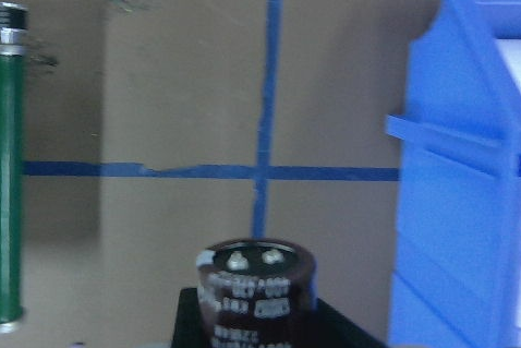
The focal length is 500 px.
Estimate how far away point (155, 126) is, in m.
0.338
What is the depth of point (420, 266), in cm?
33.6
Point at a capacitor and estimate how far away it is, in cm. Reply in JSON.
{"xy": [258, 299], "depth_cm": 11.2}
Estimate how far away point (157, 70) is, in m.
0.333
